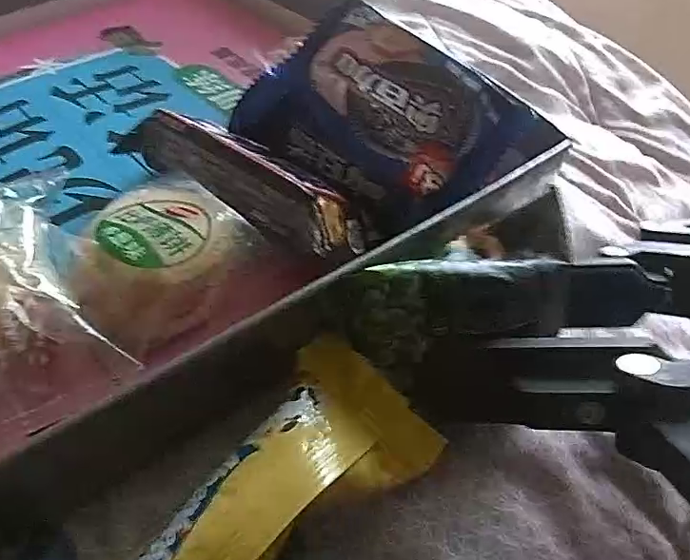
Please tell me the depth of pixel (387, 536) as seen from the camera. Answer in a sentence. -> The z-distance from the camera to pixel (387, 536) is 12.1 centimetres.
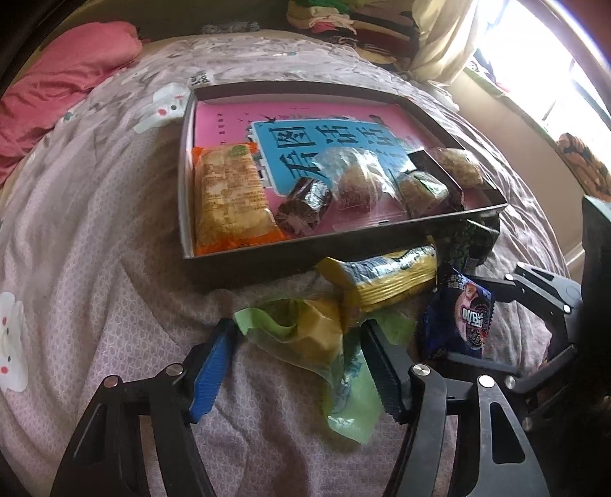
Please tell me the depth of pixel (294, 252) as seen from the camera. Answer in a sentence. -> The z-distance from the camera to pixel (294, 252) is 11.5 centimetres.
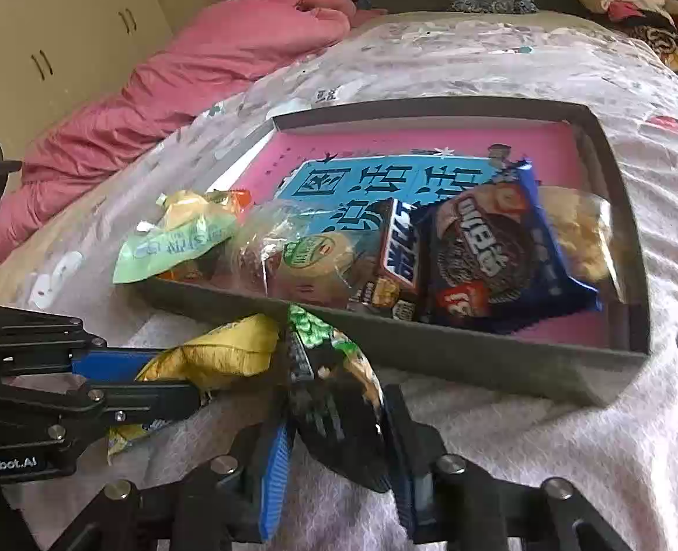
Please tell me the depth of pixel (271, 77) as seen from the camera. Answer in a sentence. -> The z-distance from the camera to pixel (271, 77) is 68.7 centimetres.
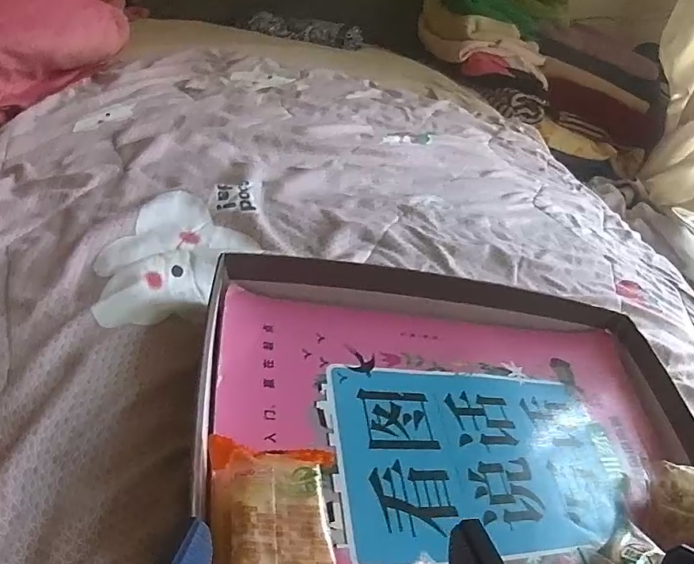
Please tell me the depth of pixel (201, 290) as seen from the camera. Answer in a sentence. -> The z-distance from the camera to pixel (201, 290) is 28.1 centimetres.
